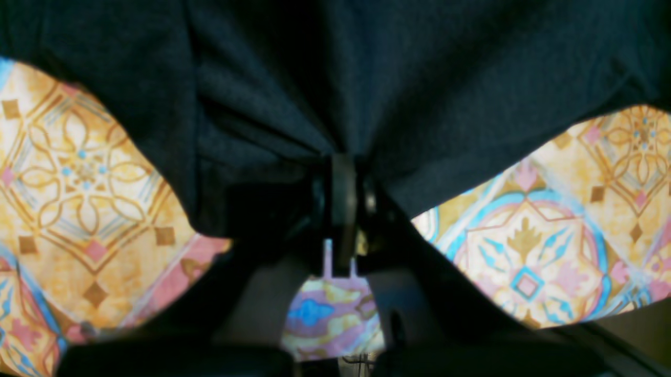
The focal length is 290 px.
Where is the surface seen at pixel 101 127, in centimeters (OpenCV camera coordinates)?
(-8.9, -2.4, 10.5)

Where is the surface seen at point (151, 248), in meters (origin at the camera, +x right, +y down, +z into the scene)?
(-0.075, 0.023, 0.113)

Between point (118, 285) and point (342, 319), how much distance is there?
9.2 centimetres

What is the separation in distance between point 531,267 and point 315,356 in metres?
0.11

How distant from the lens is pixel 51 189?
0.11 meters

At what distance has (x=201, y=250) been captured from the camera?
115mm

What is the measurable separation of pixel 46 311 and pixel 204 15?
5.17 inches

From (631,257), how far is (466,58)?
0.13 metres

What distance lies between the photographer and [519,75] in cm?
11.5

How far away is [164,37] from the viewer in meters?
0.10

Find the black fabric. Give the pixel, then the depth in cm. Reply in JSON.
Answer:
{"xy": [367, 78], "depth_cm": 10.9}

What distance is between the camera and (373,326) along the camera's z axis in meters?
0.13

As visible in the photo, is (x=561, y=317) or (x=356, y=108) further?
(x=561, y=317)

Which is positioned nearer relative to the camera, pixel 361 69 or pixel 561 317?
pixel 361 69

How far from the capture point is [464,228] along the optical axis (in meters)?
0.13

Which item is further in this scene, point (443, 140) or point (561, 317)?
point (561, 317)

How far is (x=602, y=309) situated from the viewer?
13.8 centimetres

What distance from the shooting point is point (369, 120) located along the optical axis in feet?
0.37
